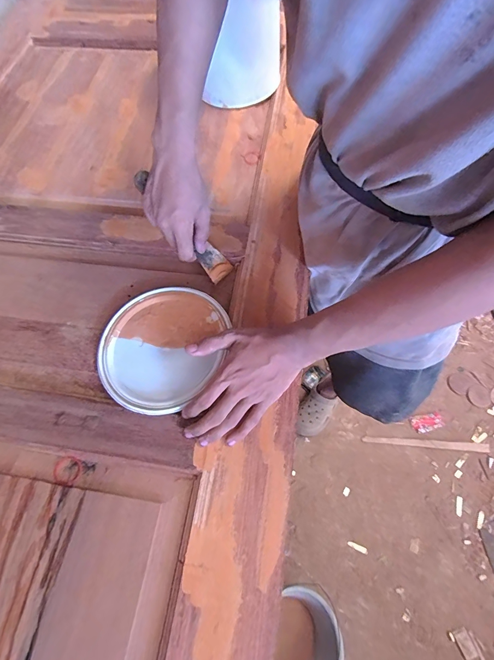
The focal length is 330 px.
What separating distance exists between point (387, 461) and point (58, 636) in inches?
43.77

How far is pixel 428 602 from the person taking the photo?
101.8 cm

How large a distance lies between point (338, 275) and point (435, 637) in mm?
1210

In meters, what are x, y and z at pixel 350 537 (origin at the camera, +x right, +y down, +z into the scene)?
(0.343, 0.691, 1.088)

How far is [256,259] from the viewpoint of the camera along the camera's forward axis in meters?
0.49

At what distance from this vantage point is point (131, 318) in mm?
460

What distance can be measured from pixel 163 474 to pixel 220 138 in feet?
1.92

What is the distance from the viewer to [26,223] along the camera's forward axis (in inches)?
21.48

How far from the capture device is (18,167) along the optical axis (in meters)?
0.62

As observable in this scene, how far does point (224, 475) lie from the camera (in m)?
0.37

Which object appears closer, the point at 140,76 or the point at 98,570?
the point at 98,570

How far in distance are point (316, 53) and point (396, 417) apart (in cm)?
56.8

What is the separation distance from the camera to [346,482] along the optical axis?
116.0 cm

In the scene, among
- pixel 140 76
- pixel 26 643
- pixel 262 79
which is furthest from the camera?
pixel 140 76

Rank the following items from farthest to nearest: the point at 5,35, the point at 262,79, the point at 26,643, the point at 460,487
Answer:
the point at 460,487 > the point at 5,35 > the point at 262,79 > the point at 26,643

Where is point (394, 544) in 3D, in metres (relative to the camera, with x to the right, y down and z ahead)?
(0.488, 0.710, 1.081)

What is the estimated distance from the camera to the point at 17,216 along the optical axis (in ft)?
1.80

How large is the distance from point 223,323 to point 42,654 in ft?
1.26

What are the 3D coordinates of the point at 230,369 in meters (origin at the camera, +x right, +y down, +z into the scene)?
(-0.019, 0.044, 0.372)

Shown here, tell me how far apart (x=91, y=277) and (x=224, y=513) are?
1.248 feet

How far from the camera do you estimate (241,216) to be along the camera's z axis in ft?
1.77

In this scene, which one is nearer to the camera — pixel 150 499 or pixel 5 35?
pixel 150 499
